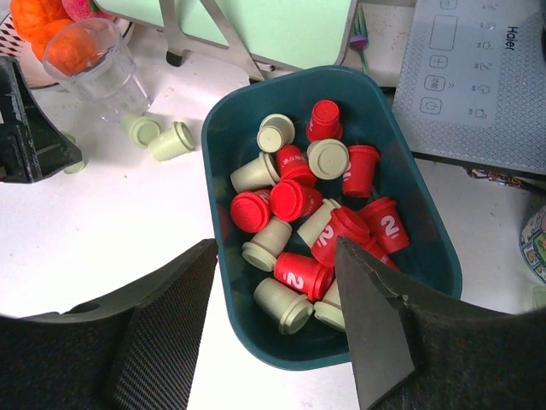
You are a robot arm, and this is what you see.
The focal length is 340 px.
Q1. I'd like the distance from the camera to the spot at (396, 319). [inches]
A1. 2.9

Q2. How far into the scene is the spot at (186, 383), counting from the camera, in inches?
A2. 4.1

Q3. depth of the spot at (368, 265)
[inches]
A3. 4.2

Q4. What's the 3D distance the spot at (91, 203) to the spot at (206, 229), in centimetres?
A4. 14.0

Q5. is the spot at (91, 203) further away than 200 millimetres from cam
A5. Yes.

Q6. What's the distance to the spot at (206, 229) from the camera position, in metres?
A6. 0.332

